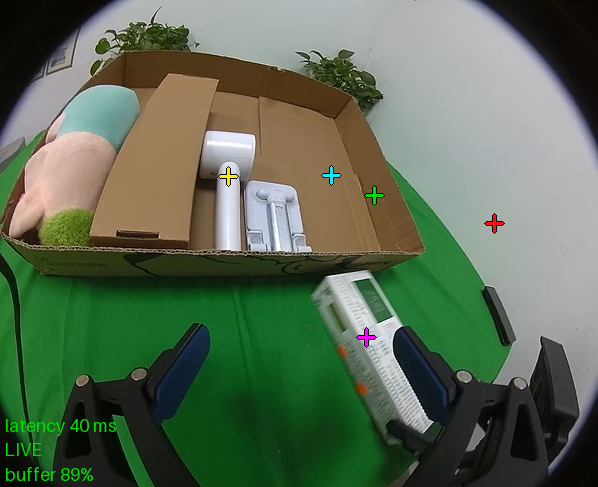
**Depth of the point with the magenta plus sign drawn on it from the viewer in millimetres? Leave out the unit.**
201

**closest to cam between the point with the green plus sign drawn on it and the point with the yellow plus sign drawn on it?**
point with the yellow plus sign drawn on it

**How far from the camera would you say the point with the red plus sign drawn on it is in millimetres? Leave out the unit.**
468

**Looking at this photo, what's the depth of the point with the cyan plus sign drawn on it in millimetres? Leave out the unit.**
344

